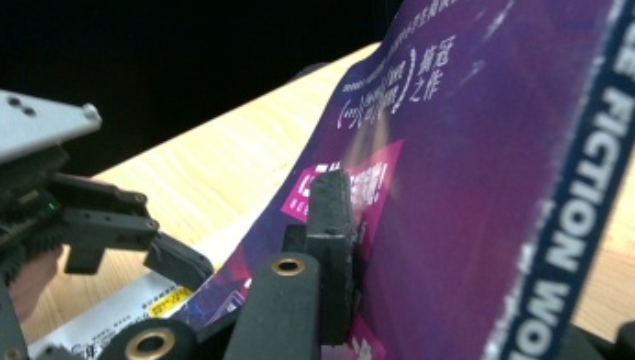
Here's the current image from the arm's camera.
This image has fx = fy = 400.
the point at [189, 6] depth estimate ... 127.1 centimetres
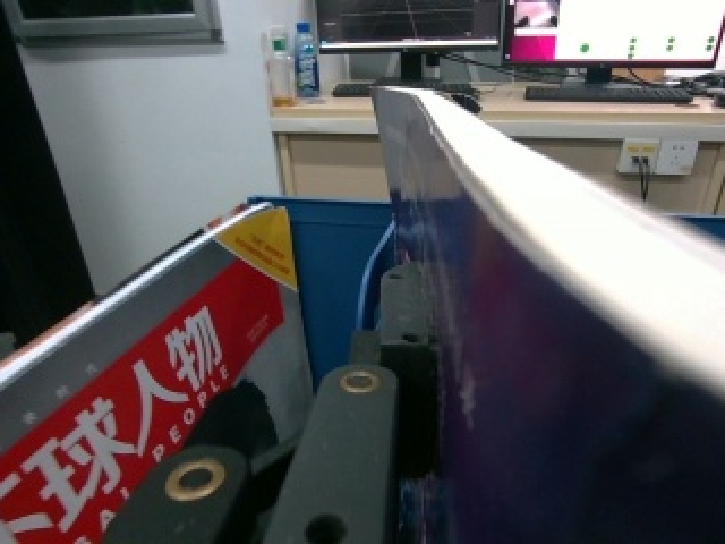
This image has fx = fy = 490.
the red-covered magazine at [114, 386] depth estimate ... 16.4 centimetres
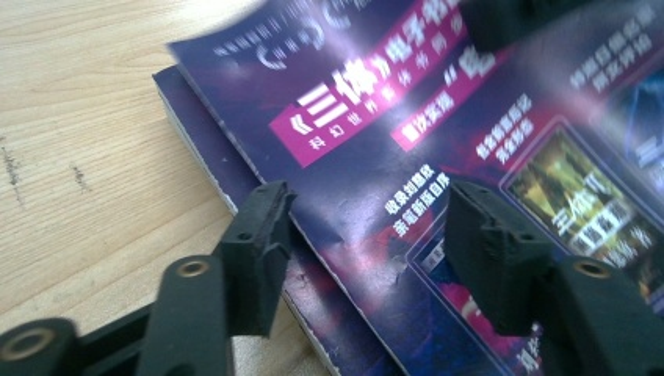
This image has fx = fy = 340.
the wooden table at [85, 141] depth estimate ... 15.4 centimetres
